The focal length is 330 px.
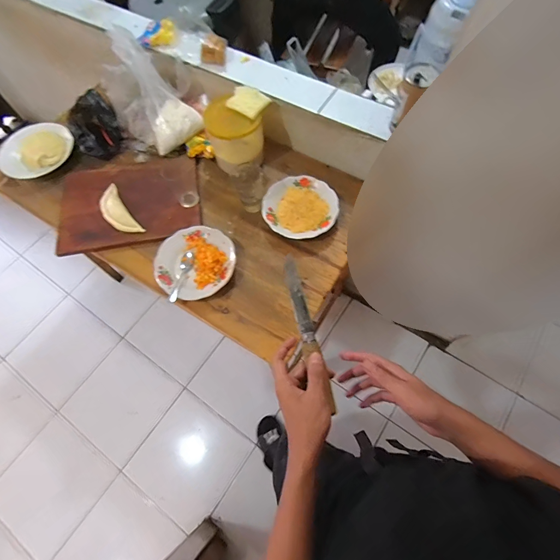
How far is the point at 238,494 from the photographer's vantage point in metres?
1.327

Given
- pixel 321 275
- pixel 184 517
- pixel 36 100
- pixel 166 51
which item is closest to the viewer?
pixel 321 275

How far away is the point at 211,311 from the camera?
0.821 meters

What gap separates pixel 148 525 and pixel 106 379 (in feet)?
2.039

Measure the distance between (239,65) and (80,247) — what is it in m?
0.679

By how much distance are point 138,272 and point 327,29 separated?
4.908 feet

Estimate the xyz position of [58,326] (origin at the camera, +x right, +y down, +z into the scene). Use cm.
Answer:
(-105.4, 22.2, 157.8)

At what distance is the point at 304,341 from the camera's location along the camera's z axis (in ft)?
1.588

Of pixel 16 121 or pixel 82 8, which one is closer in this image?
pixel 82 8

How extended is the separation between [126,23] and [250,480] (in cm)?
170.7

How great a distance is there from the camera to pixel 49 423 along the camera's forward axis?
55.92 inches

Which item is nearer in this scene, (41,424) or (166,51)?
(166,51)

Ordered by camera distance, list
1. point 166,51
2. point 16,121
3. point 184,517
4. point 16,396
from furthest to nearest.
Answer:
point 16,121 → point 16,396 → point 184,517 → point 166,51

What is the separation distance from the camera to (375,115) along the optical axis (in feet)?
2.747

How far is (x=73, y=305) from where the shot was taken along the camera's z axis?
5.300ft

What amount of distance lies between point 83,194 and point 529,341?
5.804 ft

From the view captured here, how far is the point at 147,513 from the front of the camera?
4.306ft

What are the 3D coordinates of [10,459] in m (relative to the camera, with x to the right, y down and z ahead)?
(-1.111, 0.742, 1.367)

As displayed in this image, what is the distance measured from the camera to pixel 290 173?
98.0cm

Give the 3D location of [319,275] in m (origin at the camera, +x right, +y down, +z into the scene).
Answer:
(0.101, -0.010, 0.848)

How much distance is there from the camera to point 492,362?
1416 mm

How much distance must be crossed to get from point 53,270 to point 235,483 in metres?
1.370

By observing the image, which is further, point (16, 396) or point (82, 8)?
point (16, 396)
